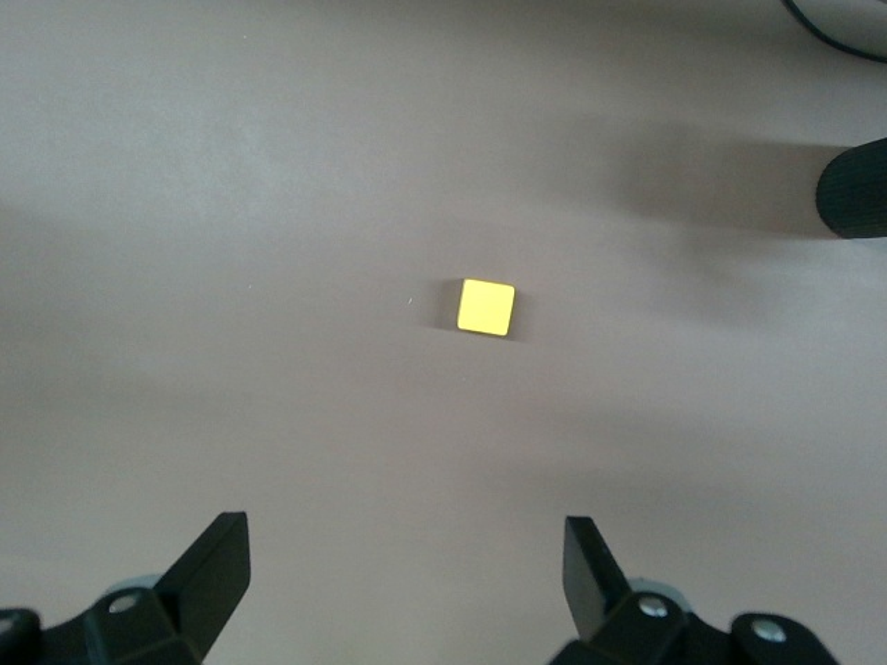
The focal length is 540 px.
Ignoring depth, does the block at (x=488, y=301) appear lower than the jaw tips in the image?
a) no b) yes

a) no

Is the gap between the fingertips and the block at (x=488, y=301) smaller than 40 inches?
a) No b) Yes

b) Yes

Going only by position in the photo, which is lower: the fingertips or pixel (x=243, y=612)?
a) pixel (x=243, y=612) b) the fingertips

a) pixel (x=243, y=612)

